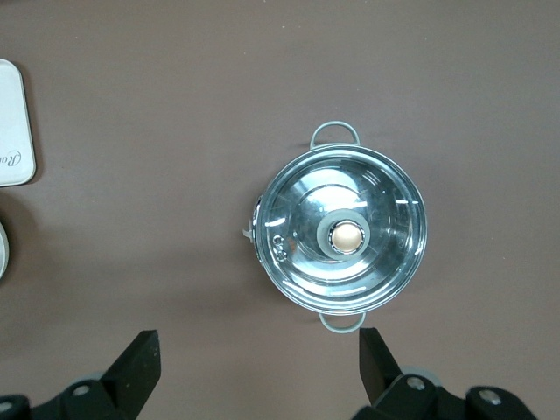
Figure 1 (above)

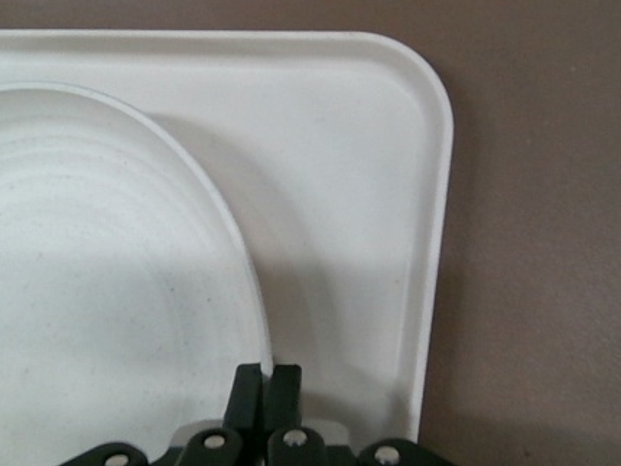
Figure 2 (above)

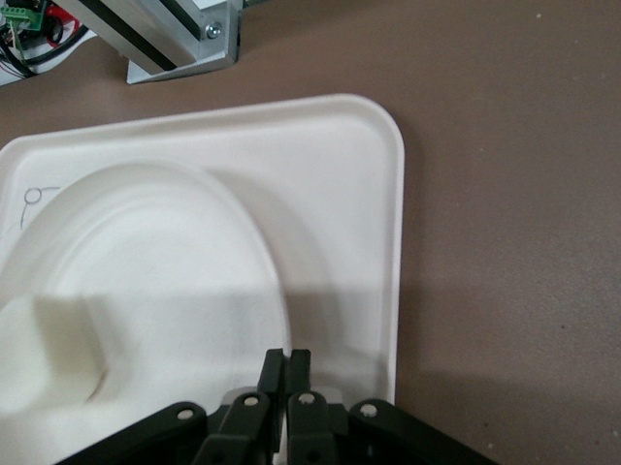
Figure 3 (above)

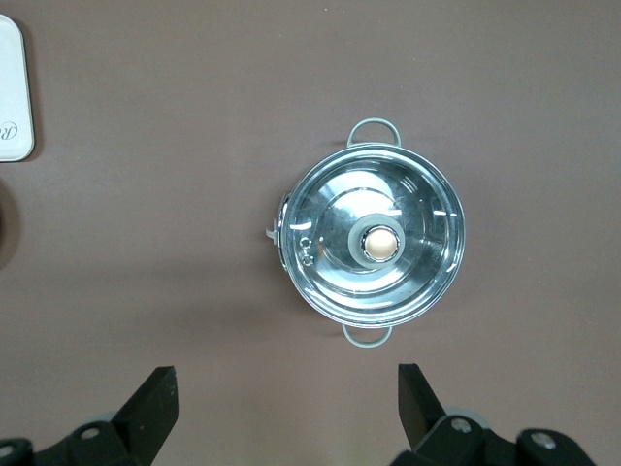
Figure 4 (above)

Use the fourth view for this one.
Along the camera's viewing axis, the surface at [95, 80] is fifty-nine centimetres out.
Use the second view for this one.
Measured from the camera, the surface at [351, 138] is nineteen centimetres away.
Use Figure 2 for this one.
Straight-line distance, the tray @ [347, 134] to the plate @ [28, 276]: twelve centimetres.
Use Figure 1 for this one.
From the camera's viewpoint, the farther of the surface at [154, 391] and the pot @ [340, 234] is the surface at [154, 391].
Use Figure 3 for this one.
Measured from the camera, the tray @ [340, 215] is nineteen centimetres away.
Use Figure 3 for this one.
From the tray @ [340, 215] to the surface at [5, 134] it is thirty centimetres.
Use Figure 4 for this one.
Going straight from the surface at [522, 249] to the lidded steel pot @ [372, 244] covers thirty-four centimetres.
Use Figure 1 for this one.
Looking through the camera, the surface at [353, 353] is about sixty-three centimetres away.
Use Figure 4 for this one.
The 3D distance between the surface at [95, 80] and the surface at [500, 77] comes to sixty-five centimetres.
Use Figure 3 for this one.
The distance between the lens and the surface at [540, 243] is sixteen centimetres.
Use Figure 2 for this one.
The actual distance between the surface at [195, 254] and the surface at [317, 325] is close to five centimetres.
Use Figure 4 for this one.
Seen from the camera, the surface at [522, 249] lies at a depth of sixty-four centimetres.
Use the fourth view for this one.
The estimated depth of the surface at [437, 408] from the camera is twelve centimetres.
